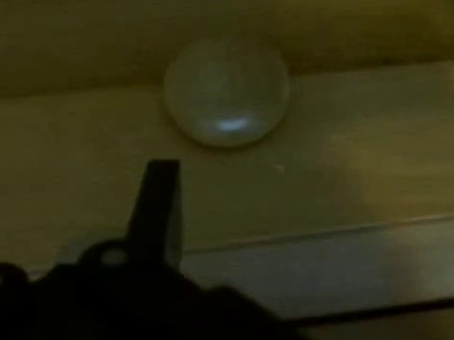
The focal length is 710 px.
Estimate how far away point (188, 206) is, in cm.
23.8
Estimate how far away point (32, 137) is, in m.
0.252
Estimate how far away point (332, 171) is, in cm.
24.5
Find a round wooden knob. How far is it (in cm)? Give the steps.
Pixel: (227, 75)
Edge pixels: (164, 93), (288, 93)
Apparent size = 288 - 164 = 124 px
True size ≈ 4.3 cm
Depth = focal length × true size / apparent size = 710 × 4.3 / 124 = 24.6 cm
